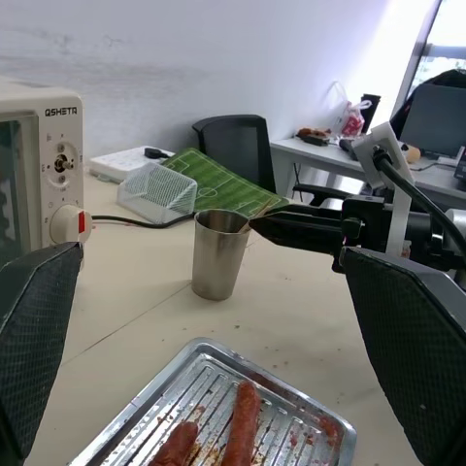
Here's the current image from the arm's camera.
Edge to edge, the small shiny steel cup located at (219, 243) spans five centimetres.
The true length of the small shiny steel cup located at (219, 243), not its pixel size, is ten centimetres.
